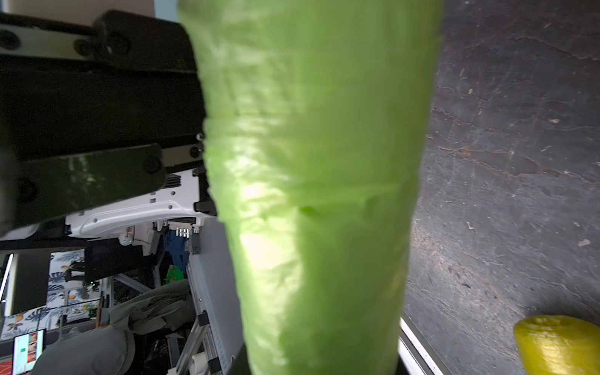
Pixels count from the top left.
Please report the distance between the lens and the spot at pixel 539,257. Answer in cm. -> 19.6
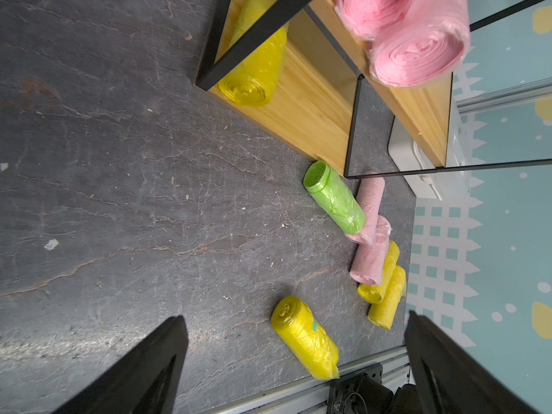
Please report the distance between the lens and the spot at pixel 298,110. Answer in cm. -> 34.7
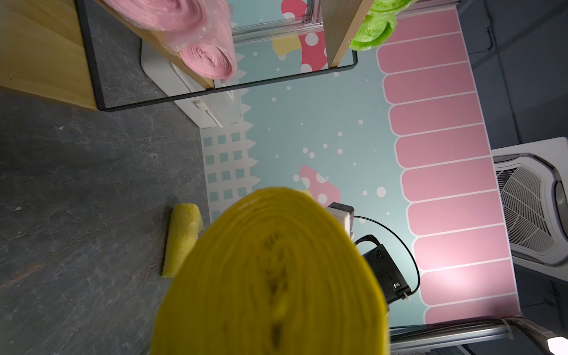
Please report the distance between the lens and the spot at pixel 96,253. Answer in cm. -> 24.6
